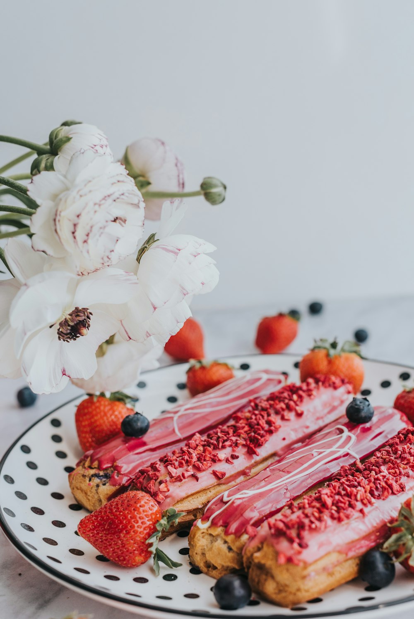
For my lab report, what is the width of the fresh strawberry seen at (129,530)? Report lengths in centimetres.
~3cm.
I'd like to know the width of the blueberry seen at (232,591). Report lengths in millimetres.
~15mm.
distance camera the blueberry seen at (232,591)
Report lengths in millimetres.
~360mm.
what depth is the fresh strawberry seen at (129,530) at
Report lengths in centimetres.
~39cm.
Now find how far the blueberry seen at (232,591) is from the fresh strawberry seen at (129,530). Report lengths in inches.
~2in.
